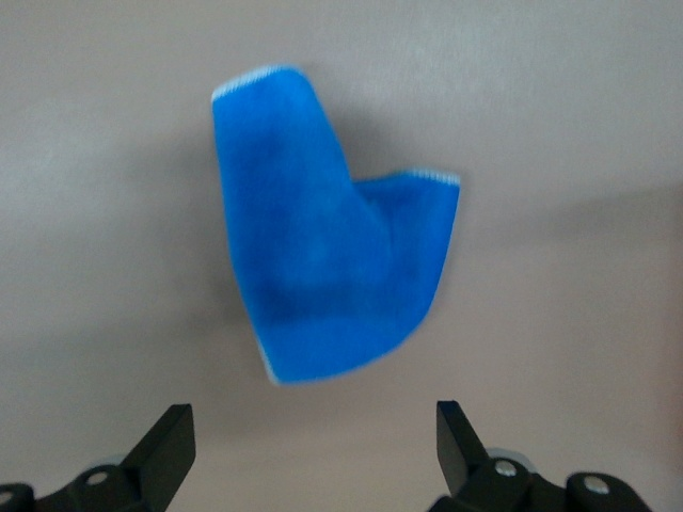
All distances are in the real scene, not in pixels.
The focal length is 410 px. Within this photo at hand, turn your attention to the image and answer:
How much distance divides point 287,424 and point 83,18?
340 millimetres

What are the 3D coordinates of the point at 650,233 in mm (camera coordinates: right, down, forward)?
(226, -18, 301)

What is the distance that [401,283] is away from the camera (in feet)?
0.972

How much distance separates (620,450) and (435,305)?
0.226m

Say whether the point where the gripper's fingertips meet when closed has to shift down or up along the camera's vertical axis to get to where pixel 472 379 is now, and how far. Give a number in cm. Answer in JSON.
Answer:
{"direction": "down", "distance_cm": 4.2}

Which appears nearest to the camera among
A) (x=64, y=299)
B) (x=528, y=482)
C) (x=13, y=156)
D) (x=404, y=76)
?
(x=528, y=482)

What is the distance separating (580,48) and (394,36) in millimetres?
119

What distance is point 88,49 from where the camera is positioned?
0.270 metres

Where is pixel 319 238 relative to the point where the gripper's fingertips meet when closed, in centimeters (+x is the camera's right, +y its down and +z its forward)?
(-0.6, -7.3, 11.5)

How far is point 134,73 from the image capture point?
0.274m

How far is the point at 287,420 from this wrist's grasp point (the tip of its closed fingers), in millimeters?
222

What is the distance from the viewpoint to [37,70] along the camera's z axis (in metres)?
0.275

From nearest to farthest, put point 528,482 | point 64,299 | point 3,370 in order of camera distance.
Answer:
point 528,482 → point 64,299 → point 3,370

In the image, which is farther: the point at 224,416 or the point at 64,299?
the point at 224,416

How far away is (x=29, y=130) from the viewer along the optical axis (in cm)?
28.8

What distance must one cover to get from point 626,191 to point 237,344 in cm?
31.7

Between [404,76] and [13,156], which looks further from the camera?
[13,156]

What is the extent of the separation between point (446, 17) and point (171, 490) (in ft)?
0.938

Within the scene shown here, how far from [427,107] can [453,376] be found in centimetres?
21.5

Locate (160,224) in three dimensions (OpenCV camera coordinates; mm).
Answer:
(-137, -25, 308)

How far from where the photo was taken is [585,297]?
12.57 inches

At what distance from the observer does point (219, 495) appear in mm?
396

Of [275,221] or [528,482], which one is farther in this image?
[275,221]

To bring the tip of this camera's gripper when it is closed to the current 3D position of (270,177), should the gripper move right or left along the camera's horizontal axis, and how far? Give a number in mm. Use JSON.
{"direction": "left", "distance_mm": 37}

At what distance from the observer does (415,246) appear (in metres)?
0.289

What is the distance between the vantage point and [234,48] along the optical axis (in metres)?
0.267

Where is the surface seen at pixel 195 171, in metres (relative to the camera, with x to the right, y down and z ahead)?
(-0.106, -0.062, 0.294)
